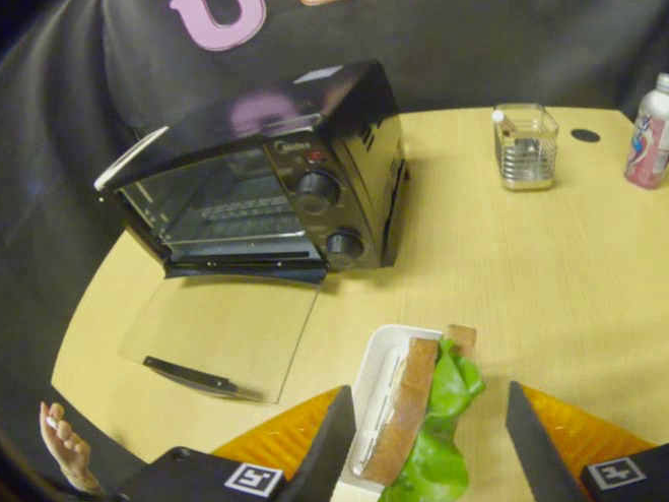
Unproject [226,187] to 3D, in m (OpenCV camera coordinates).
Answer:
(-0.115, -0.074, 0.328)

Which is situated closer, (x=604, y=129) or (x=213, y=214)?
(x=213, y=214)

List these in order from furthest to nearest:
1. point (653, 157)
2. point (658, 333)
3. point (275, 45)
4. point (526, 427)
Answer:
point (275, 45)
point (653, 157)
point (658, 333)
point (526, 427)

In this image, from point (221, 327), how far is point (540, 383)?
35.7 centimetres

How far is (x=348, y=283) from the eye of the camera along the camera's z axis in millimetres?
377

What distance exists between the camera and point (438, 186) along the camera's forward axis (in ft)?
1.480

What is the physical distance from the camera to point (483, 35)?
455 millimetres

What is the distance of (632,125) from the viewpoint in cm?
42.5

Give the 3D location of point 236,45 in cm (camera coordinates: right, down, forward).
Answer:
(-28.3, -54.3, 61.6)

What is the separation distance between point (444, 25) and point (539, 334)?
24.50 inches

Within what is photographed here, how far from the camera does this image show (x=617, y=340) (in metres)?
0.212

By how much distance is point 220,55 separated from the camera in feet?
2.122

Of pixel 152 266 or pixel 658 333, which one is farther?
pixel 152 266

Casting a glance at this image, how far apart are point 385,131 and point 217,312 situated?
0.333 metres

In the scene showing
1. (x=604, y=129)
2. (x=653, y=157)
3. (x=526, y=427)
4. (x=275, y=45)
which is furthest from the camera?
(x=275, y=45)

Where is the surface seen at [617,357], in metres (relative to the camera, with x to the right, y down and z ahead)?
(0.245, 0.112, 0.202)

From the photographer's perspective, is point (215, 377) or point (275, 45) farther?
point (275, 45)

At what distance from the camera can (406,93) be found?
2.040 ft

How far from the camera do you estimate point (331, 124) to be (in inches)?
9.63

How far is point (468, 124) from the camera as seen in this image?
56.7cm

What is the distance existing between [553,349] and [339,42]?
0.709 metres

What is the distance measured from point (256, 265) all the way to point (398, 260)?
0.575 ft

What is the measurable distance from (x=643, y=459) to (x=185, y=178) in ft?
1.333
